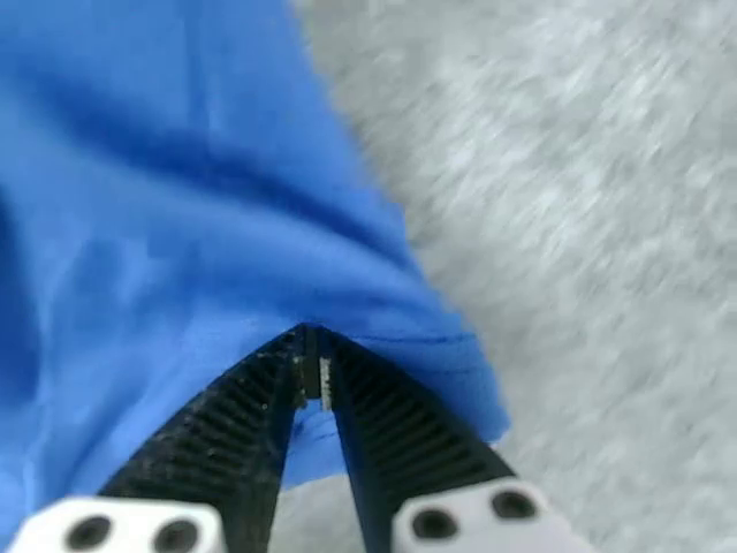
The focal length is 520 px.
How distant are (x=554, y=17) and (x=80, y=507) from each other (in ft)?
0.388

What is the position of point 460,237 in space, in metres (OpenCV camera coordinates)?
(0.023, -0.008, 0.123)

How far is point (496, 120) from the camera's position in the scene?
11.2cm

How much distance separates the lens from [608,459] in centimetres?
15.0

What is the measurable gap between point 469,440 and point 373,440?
0.055 feet

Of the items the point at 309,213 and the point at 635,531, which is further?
the point at 635,531

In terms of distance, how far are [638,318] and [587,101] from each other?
56mm

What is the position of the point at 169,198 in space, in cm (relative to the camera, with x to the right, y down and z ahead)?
(-4.4, -1.6, 11.9)

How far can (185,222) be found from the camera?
12.1 cm

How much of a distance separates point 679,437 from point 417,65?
0.124 metres

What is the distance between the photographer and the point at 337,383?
110 mm

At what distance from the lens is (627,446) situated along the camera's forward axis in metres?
0.148

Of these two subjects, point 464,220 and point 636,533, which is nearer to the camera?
point 464,220

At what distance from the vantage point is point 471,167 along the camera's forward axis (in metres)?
0.116

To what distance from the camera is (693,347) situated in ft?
0.442

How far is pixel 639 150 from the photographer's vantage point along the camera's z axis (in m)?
0.114

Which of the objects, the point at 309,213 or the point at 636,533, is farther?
the point at 636,533
